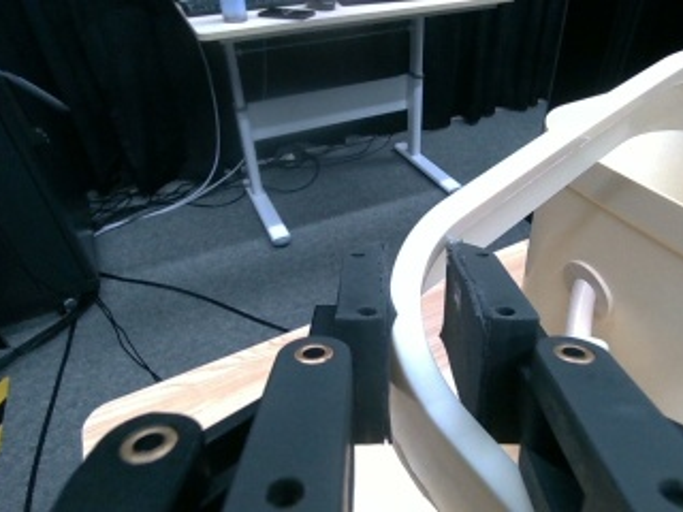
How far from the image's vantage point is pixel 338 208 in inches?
73.34

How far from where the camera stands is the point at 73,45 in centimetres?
166.3

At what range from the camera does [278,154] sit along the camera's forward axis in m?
2.196

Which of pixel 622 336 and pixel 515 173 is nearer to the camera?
pixel 515 173

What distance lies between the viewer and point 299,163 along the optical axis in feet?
7.135

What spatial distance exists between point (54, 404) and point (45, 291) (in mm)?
348

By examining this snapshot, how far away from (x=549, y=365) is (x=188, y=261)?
168.4 centimetres

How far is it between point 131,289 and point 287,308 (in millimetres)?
537

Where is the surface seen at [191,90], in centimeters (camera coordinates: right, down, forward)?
(-58.3, -64.6, 184.3)

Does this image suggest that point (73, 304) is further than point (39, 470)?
Yes

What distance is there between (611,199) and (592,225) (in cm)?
2.2

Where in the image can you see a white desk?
(344, 18)

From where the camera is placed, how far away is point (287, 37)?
182.5cm

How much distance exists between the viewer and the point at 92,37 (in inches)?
65.15

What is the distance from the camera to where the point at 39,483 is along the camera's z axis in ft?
3.511

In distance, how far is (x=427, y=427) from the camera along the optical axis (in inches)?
3.10

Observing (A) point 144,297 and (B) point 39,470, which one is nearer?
(B) point 39,470

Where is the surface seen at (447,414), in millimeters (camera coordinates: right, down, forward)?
(18, 27, 77)
